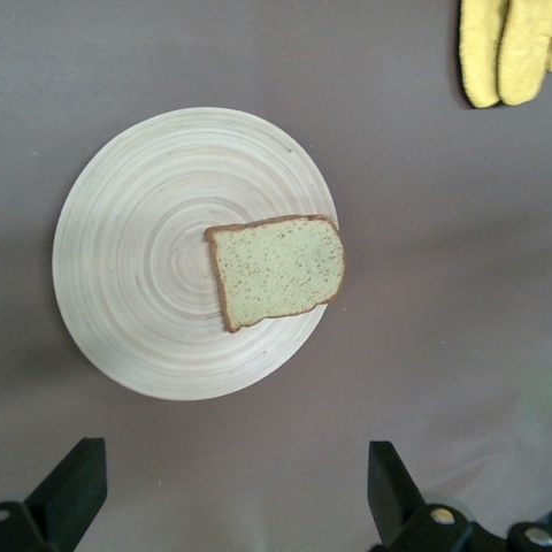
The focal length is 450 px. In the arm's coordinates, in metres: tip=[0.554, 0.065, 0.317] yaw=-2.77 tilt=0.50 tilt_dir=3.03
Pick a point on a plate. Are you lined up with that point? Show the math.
Plate: at (143, 265)
Where the gripper would land: (118, 260)
Gap right in the picture ≈ 0.025 m
Gap up in the picture ≈ -0.009 m
Picture right, in the arm's axes = (cos(yaw), sin(yaw)) = (cos(-2.77), sin(-2.77)) = (-0.932, -0.363)
Picture up, in the arm's axes = (-sin(yaw), cos(yaw)) = (0.363, -0.932)
Move = gap right · picture right + gap up · picture up = 0.025 · (-0.932, -0.363) + (-0.009) · (0.363, -0.932) = (-0.027, -0.001) m
Goal = tip + move = (0.554, 0.065) + (-0.027, -0.001) = (0.527, 0.064) m
Length of the move = √((-0.027)² + (-0.001)²) = 0.027 m
Lined up (within 0.02 m)? 0.027 ≥ 0.02, so no
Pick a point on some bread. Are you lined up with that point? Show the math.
Bread: at (276, 271)
Where the gripper would land: (118, 260)
Gap right in the picture ≈ 0.158 m
Gap up in the picture ≈ -0.028 m
Picture right, in the arm's axes = (cos(yaw), sin(yaw)) = (cos(-2.77), sin(-2.77)) = (-0.932, -0.363)
Picture up, in the arm's axes = (-sin(yaw), cos(yaw)) = (0.363, -0.932)
Move = gap right · picture right + gap up · picture up = 0.158 · (-0.932, -0.363) + (-0.028) · (0.363, -0.932) = (-0.157, -0.031) m
Goal = tip + move = (0.554, 0.065) + (-0.157, -0.031) = (0.397, 0.034) m
Length of the move = √((-0.157)² + (-0.031)²) = 0.160 m
Lined up (within 0.02 m)? 0.160 ≥ 0.02, so no
